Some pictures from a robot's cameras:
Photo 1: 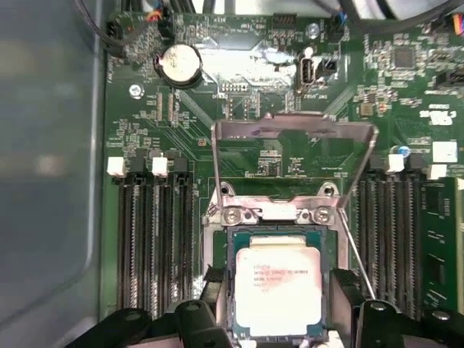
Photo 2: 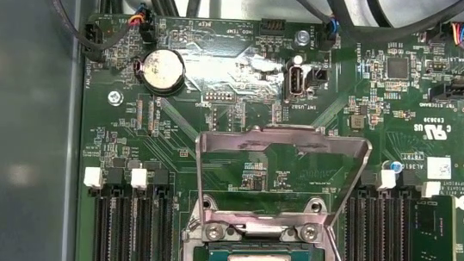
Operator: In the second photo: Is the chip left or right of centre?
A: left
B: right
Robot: B
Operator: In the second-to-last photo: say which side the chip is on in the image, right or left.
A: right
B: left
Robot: A
